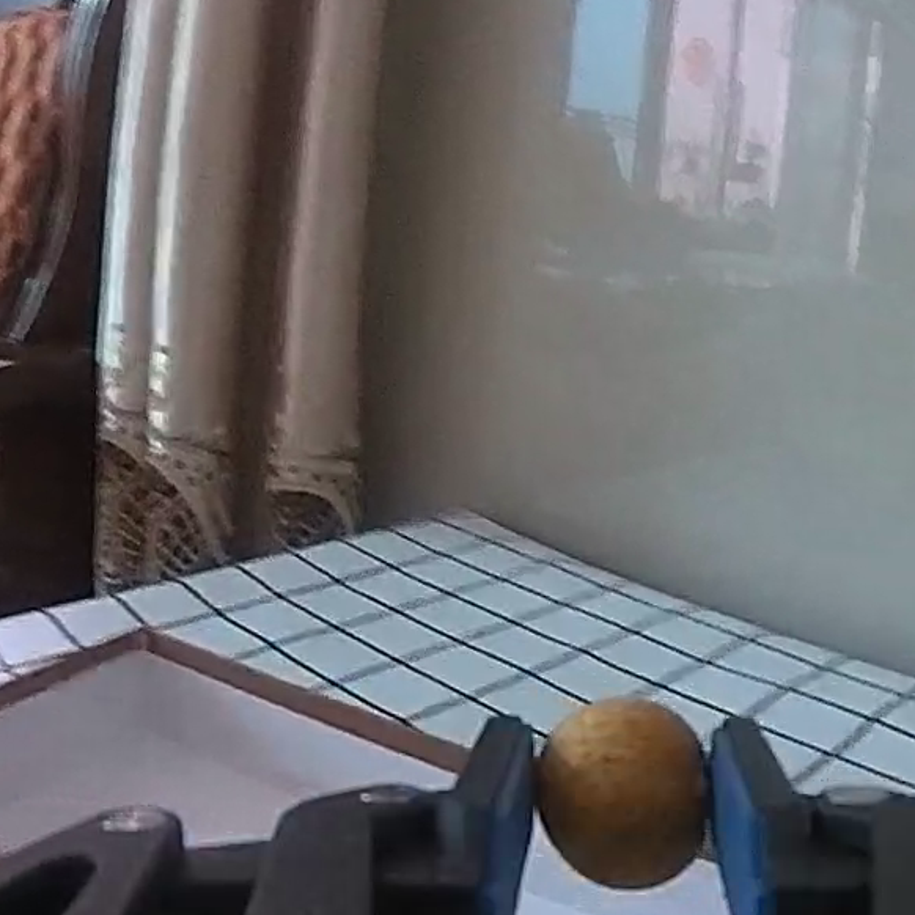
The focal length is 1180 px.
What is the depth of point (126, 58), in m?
0.745
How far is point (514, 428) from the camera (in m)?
0.763
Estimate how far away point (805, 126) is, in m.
0.617
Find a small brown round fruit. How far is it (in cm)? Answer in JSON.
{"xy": [621, 808], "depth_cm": 12.9}
